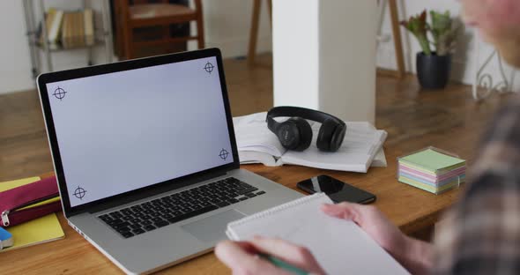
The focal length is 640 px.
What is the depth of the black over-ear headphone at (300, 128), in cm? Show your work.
Edges: (266, 121), (346, 129)
Real size parallel to the image plane ~ 17.1 cm
Size in the image = sqrt((346 - 266)**2 + (129 - 121)**2) = 80 px
Depth = focal length * real size / size in the image = 640 * 17.1 / 80 = 136.8 cm
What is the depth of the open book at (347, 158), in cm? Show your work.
Edges: (235, 137), (382, 146)
Real size parallel to the image plane ~ 31.5 cm
Size in the image = sqrt((382 - 235)**2 + (146 - 137)**2) = 147 px
Depth = focal length * real size / size in the image = 640 * 31.5 / 147 = 137.1 cm
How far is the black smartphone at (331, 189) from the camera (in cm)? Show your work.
Edges: (303, 180), (373, 202)
Real size parallel to the image plane ~ 13.7 cm
Size in the image = sqrt((373 - 303)**2 + (202 - 180)**2) = 73 px
Depth = focal length * real size / size in the image = 640 * 13.7 / 73 = 120.1 cm
